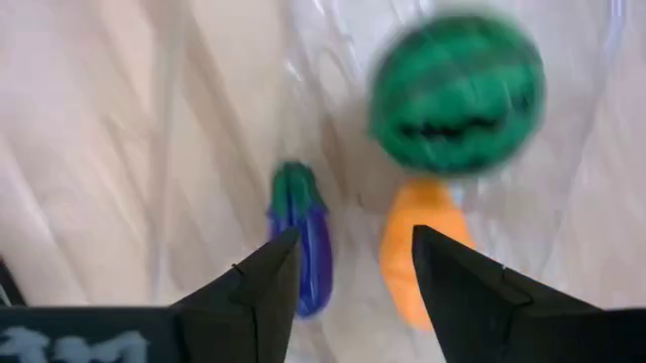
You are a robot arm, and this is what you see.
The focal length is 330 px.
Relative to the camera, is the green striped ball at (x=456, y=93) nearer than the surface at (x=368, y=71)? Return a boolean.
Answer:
True
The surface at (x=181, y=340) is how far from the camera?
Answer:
Roughly 36 mm
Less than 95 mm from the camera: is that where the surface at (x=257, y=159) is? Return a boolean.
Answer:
False
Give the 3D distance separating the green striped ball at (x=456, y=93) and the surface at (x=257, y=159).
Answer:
Roughly 103 mm
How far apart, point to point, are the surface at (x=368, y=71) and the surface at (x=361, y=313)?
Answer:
Roughly 127 mm
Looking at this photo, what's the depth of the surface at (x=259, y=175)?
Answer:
Roughly 170 mm
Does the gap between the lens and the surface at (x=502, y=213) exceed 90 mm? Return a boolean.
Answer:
True
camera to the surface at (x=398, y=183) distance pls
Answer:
Roughly 162 mm
